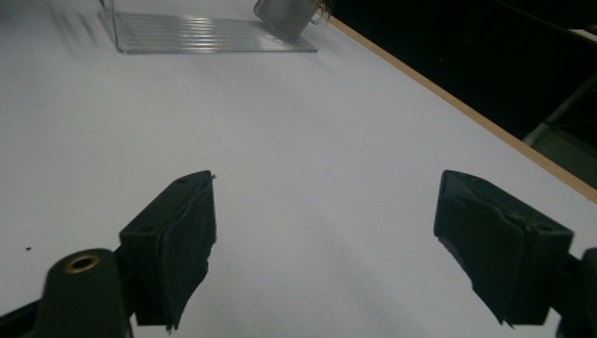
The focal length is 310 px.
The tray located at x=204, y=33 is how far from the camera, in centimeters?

36.8

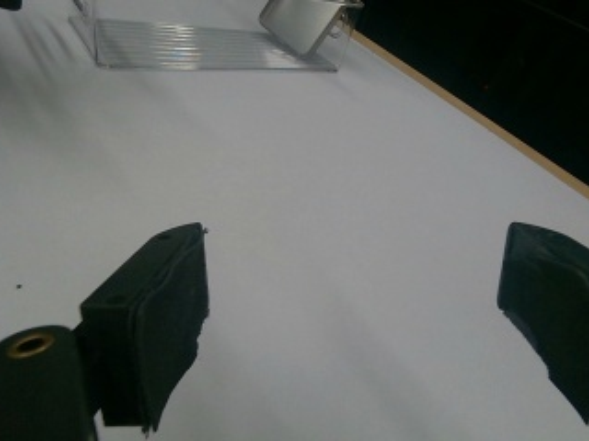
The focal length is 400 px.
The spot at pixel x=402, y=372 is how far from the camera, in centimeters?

18.5

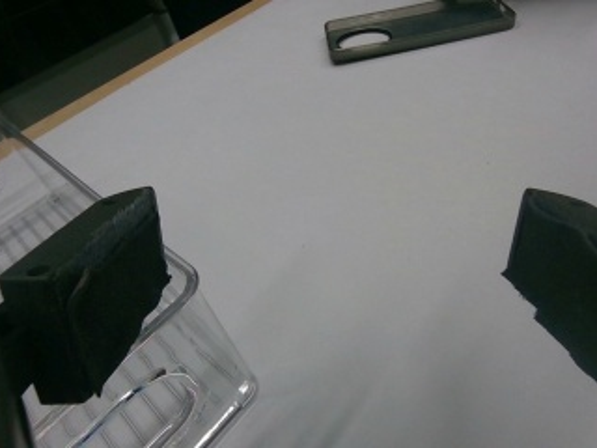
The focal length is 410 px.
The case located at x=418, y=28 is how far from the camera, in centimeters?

37.5

